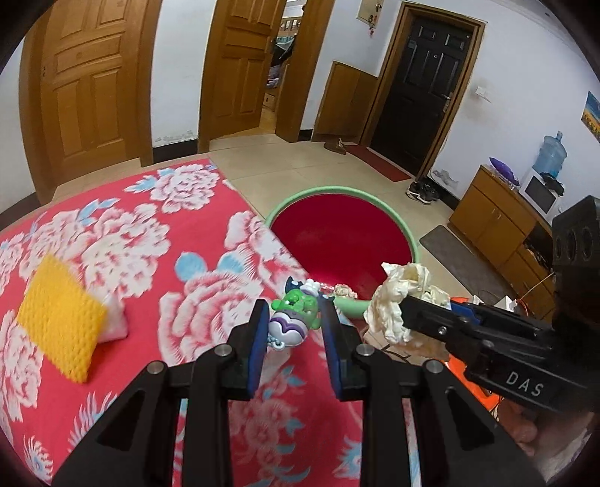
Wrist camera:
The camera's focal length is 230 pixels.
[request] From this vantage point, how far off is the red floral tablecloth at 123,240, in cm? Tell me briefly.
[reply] Approximately 21 cm.
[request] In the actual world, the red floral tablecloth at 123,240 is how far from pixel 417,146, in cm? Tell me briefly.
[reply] 263 cm or so.
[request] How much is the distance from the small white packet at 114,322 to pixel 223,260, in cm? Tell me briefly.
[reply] ~13 cm
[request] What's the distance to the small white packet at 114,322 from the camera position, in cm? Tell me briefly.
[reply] Its depth is about 13 cm.
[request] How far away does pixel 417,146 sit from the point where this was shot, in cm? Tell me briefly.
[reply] I'd say 207 cm.
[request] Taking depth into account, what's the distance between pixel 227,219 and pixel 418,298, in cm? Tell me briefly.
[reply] approx 23 cm
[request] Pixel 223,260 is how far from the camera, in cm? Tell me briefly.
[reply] Pixel 223,260 sits about 23 cm away.
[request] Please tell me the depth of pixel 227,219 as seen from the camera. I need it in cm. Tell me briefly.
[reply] Looks like 28 cm.
